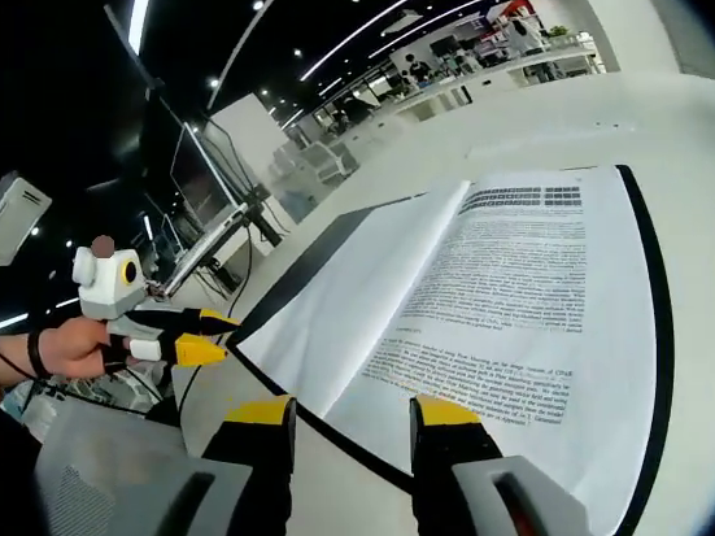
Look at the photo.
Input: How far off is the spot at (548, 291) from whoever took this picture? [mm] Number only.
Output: 138
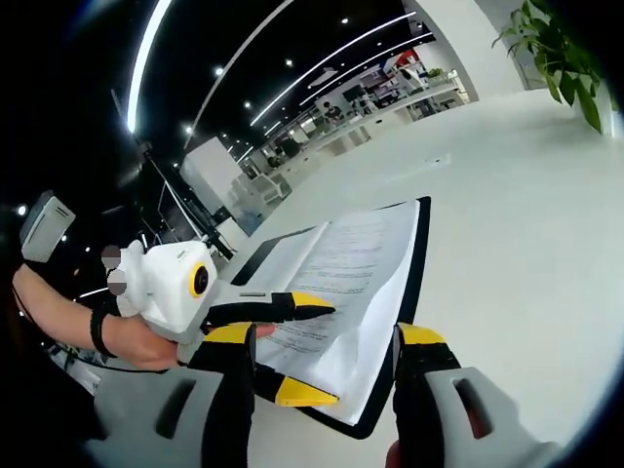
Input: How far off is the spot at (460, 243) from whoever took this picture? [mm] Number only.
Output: 186
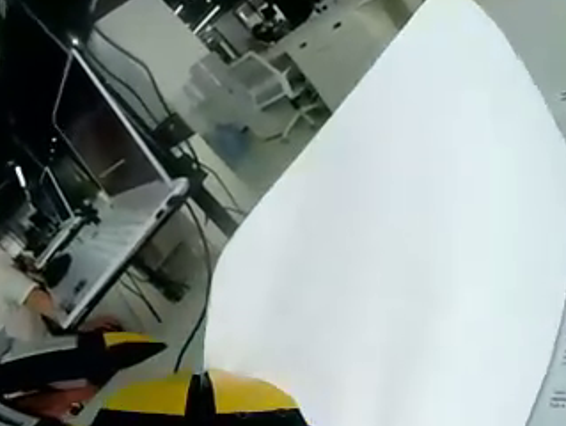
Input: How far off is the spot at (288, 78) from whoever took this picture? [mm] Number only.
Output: 3039
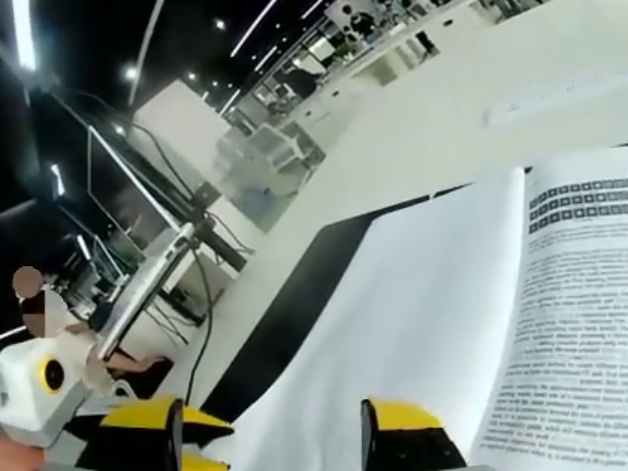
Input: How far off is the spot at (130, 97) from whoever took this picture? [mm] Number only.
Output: 3620
